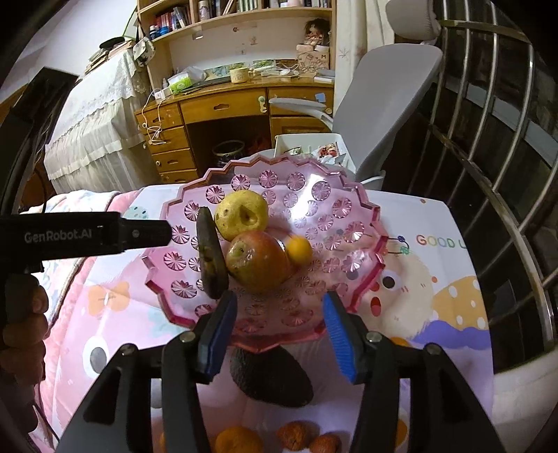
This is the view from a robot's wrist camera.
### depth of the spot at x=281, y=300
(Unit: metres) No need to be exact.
Roughly 0.22m

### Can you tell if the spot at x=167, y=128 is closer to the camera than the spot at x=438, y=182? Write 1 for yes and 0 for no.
0

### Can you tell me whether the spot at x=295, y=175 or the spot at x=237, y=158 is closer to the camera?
The spot at x=295, y=175

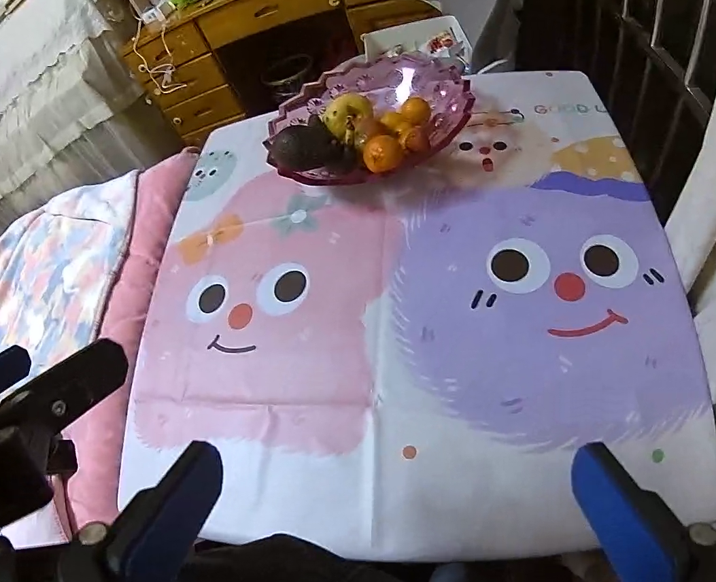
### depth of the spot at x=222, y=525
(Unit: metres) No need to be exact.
Roughly 0.37m

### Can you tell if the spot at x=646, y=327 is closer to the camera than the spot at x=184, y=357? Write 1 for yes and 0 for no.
1

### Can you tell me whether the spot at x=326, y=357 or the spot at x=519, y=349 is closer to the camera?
The spot at x=519, y=349

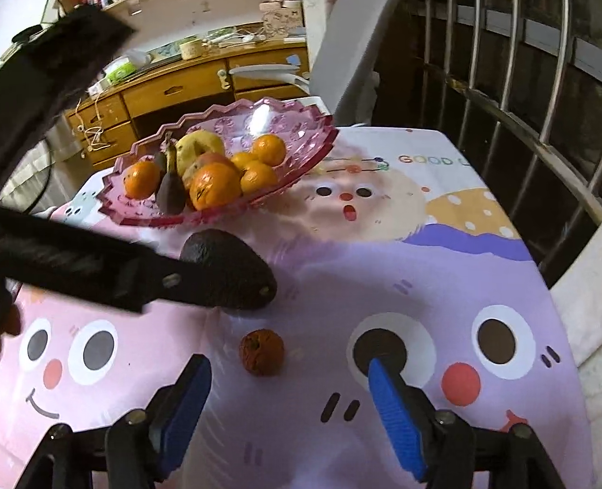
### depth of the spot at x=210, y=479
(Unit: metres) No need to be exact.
Roughly 0.13m

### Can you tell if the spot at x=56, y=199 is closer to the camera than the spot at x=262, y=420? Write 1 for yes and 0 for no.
0

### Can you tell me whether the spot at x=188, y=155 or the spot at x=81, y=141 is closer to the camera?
The spot at x=188, y=155

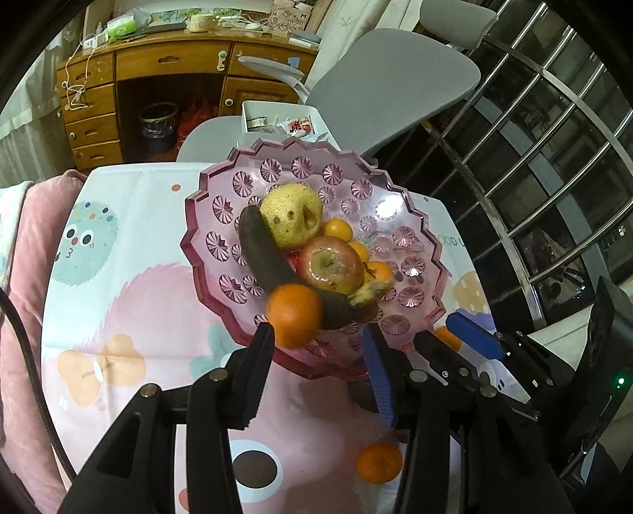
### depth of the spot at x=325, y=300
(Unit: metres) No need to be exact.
Roughly 0.18m

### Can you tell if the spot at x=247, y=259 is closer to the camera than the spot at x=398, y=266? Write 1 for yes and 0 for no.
1

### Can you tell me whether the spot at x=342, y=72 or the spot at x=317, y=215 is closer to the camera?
The spot at x=317, y=215

